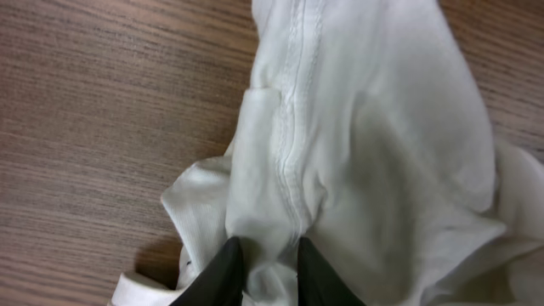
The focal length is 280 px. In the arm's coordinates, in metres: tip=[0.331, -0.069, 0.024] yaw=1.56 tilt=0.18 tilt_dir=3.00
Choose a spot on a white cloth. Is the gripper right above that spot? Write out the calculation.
White cloth: pixel (365, 166)
Where the gripper would land: (269, 232)
Offset right in the image: about 0.042 m
Offset up in the image: about 0.020 m
Image right, in the arm's axes = (cos(yaw), sin(yaw)) = (cos(1.56), sin(1.56)) = (0.011, 1.000)
Image up, in the arm's axes = (-sin(yaw), cos(yaw)) = (-1.000, 0.011)
Move = offset right * image right + offset up * image up = 0.042 * (0.011, 1.000) + 0.020 * (-1.000, 0.011) = (-0.020, 0.042) m
Goal = tip + move = (0.331, -0.069) + (-0.020, 0.042) = (0.311, -0.027) m
Distance to move = sqrt((-0.020)^2 + 0.042^2) = 0.047 m
Lined up (within 0.02 m)? 0.047 >= 0.02, so no
